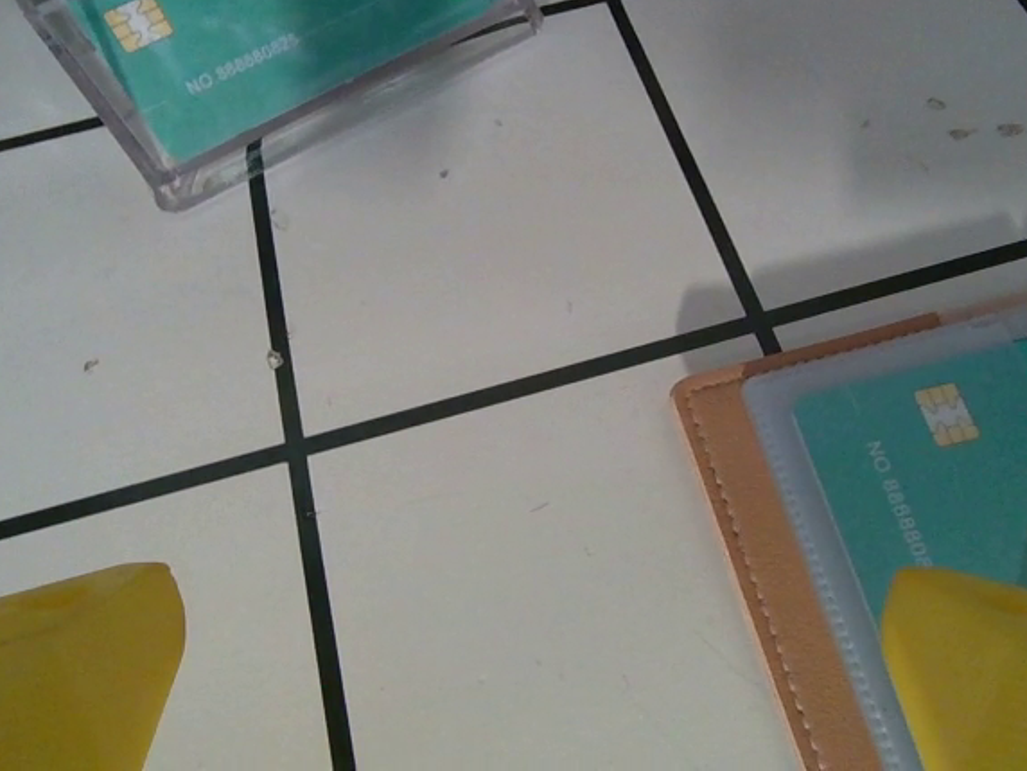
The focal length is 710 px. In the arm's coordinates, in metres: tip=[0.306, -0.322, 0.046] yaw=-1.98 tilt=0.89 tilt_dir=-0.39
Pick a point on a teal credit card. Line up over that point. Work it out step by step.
Teal credit card: pixel (225, 15)
Where the gripper would land: (532, 620)
Error right in the image ≈ -0.064 m
Error up in the image ≈ 0.118 m
Image right, in the arm's axes = (cos(yaw), sin(yaw)) = (cos(-1.98), sin(-1.98)) = (-0.398, -0.917)
Image up, in the arm's axes = (-sin(yaw), cos(yaw)) = (0.917, -0.398)
Move = error right × image right + error up × image up = -0.064 × (-0.398, -0.917) + 0.118 × (0.917, -0.398) = (0.134, 0.012) m
Target = tip + move = (0.306, -0.322) + (0.134, 0.012) = (0.440, -0.310) m
Length of the move = √(0.134² + 0.012²) = 0.135 m
Lined up before moving (within 0.02 m)? 0.135 ≥ 0.02, so no
